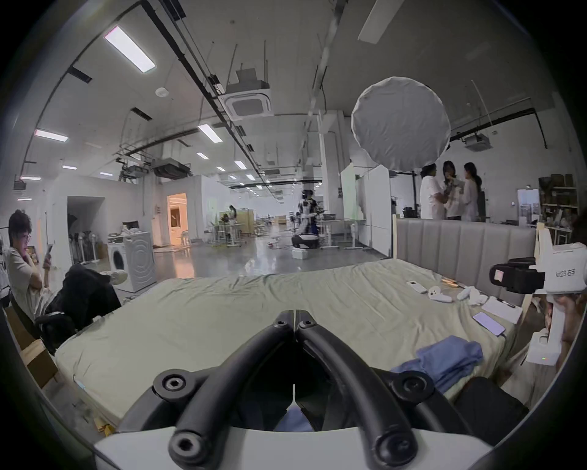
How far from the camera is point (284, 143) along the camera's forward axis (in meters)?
7.729

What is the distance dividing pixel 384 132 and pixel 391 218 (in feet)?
6.322

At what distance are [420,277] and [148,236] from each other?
10.891 ft

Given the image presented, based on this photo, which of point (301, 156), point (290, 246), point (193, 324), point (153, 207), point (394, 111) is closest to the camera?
point (193, 324)

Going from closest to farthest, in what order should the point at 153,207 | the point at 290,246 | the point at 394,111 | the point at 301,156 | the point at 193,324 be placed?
the point at 193,324, the point at 394,111, the point at 290,246, the point at 153,207, the point at 301,156

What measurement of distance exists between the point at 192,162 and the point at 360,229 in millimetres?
7498

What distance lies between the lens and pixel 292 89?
174.45 inches

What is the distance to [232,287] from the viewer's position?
1012mm

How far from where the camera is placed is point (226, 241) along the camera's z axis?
6080mm

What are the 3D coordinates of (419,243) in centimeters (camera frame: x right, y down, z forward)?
(88.7, 5.2, 102.9)

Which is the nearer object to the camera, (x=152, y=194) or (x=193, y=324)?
(x=193, y=324)

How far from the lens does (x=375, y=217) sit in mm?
3378

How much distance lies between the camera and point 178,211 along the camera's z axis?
21.732ft

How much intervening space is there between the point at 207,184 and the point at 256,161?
274.7 cm

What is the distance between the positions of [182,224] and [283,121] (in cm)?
623.8

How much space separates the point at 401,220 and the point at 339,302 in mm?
898

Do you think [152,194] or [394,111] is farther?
[152,194]

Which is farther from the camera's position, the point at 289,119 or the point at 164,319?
the point at 289,119

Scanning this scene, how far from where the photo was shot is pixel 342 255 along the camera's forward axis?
142.60 inches

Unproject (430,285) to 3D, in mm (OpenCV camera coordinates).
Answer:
(763, 276, 755)

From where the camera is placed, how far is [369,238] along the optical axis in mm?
3778

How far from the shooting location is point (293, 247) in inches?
186.55

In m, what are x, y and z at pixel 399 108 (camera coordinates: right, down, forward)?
(0.787, -0.950, 0.912)
